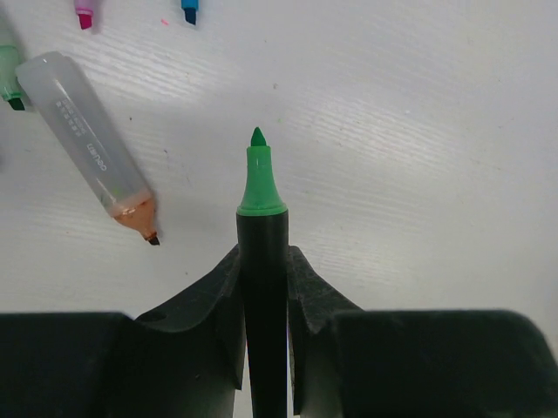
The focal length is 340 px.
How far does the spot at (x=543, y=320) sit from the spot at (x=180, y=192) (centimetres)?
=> 29.6 centimetres
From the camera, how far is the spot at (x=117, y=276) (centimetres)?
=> 19.6 centimetres
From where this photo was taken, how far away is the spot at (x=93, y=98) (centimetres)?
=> 16.5 centimetres
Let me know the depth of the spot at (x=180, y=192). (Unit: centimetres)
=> 18.9 centimetres
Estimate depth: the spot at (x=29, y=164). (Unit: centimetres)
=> 17.1 centimetres
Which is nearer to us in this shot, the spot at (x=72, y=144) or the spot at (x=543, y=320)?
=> The spot at (x=72, y=144)
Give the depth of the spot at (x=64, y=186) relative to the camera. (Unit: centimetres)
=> 17.7 centimetres
